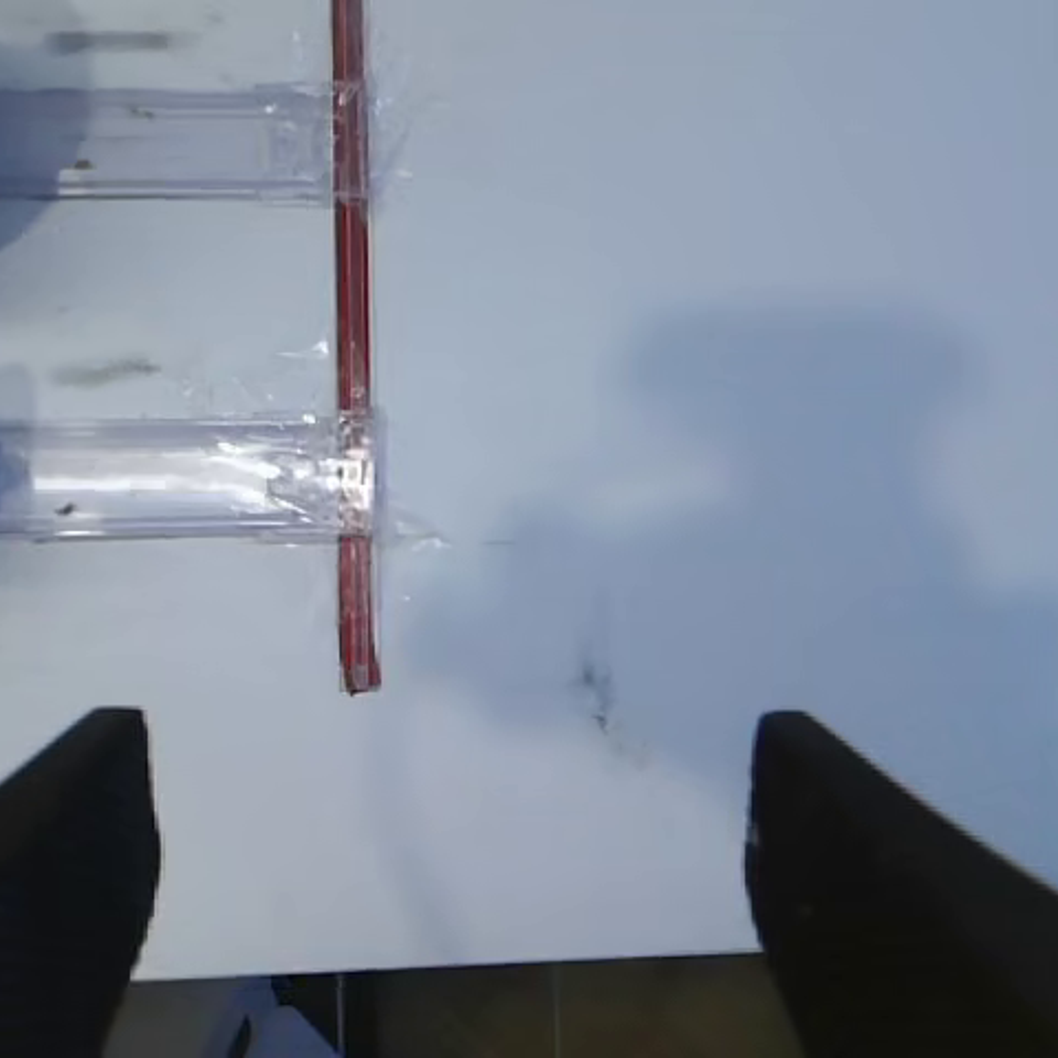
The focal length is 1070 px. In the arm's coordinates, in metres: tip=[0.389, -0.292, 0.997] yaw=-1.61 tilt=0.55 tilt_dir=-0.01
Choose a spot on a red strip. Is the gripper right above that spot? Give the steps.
Red strip: pixel (355, 574)
Where the gripper would land: (461, 722)
Offset right in the image ~ -0.032 m
Offset up in the image ~ 0.044 m
Image right, in the arm's axes = (cos(yaw), sin(yaw)) = (cos(-1.61), sin(-1.61)) = (-0.039, -0.999)
Image up, in the arm's axes = (-sin(yaw), cos(yaw)) = (0.999, -0.039)
Move = offset right * image right + offset up * image up = -0.032 * (-0.039, -0.999) + 0.044 * (0.999, -0.039) = (0.045, 0.030) m
Goal = tip + move = (0.389, -0.292) + (0.045, 0.030) = (0.434, -0.262) m
Distance to move = sqrt(0.045**2 + 0.030**2) = 0.054 m
Lined up (within 0.02 m)? 0.054 >= 0.02, so no
